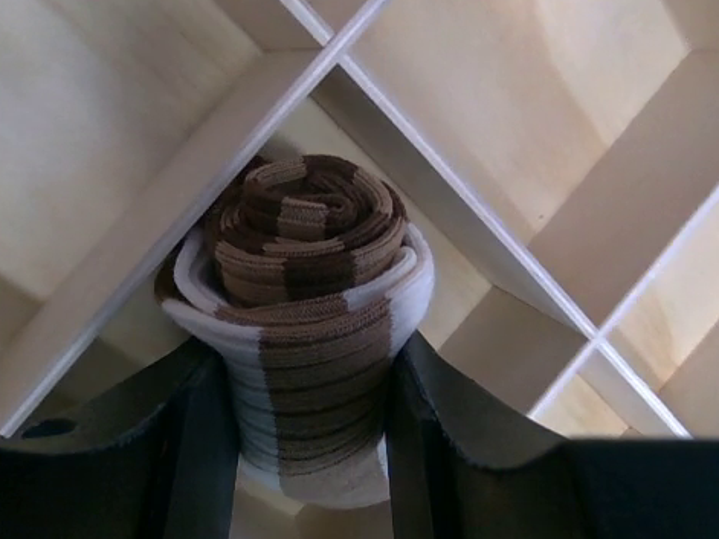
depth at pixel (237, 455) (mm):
124
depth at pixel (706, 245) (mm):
243
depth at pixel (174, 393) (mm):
89
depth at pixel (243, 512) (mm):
176
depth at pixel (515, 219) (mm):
201
